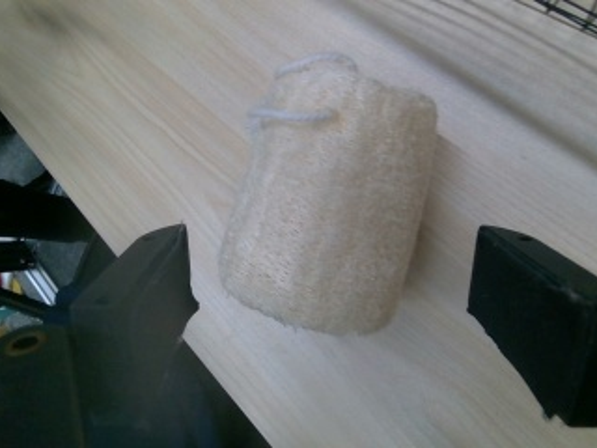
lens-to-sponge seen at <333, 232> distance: 4.7 in.
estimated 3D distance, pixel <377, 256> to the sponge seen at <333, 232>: 0.7 in.
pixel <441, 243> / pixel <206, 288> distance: 4.8 in.
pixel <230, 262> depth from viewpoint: 5.1 in.
